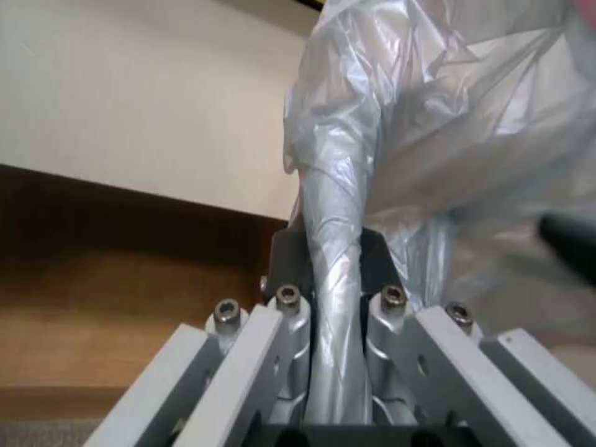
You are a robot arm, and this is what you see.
Question: Is the spot at pixel 141,182 out past 400 millimetres from the camera? Reply YES or NO.
Answer: NO

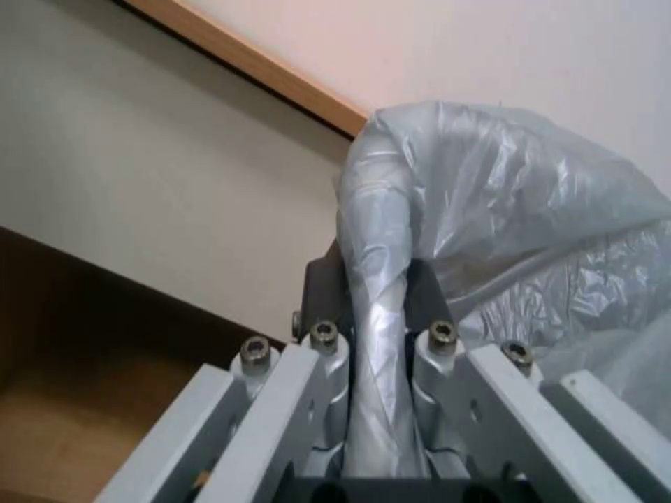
Question: Is the bag at 377,334 out past 56 millimetres from the camera? Reply YES or NO.
Answer: YES

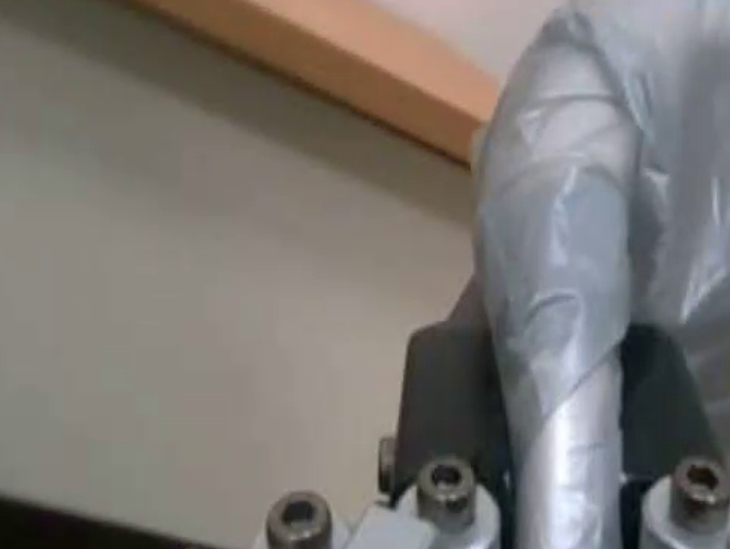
Question: Is the bag at 561,368 out past 61 millimetres from the camera? Reply YES or NO.
Answer: YES

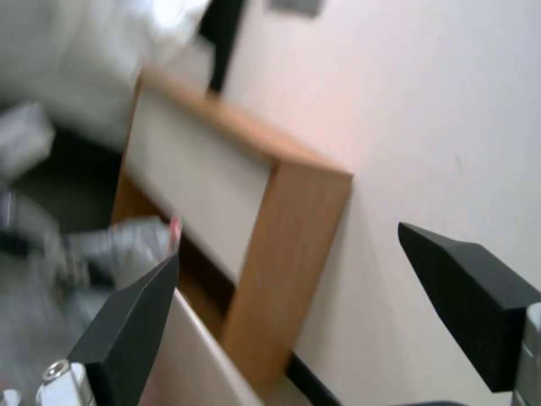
Question: Is the table at 270,225 out past 200 millimetres from the camera? Reply YES or NO.
Answer: YES

